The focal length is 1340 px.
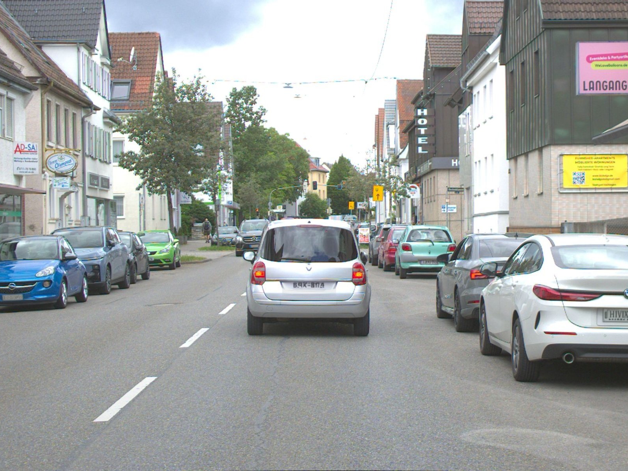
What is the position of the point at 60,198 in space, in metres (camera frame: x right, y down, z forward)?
(-8.63, -1.25, 45.88)

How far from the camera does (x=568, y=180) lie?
122 feet

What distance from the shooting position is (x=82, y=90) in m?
49.0

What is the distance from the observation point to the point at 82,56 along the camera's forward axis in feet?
177

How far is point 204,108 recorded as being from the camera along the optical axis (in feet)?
186

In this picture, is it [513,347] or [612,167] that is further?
[612,167]

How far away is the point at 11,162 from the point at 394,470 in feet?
107

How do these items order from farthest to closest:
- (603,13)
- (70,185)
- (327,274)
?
(70,185), (603,13), (327,274)

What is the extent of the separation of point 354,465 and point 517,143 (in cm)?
4036

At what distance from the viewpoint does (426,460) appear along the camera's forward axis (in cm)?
882

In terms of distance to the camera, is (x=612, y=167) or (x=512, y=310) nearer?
(x=512, y=310)

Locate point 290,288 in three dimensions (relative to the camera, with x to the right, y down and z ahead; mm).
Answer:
(-299, 675, 17189)

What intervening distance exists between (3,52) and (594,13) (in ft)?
57.3

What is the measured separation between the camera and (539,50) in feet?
134

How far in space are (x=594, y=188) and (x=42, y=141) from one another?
19.2 meters

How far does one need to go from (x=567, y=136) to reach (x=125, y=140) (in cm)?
2923

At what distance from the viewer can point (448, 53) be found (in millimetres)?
76326

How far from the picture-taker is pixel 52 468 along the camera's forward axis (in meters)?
8.54

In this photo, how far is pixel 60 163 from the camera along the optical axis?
1820 inches

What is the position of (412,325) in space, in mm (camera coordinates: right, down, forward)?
(1488, 1347, 20298)

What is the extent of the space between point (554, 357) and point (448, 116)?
61.3m

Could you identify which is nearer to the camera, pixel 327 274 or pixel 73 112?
pixel 327 274

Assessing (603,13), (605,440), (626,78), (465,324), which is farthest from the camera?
(603,13)
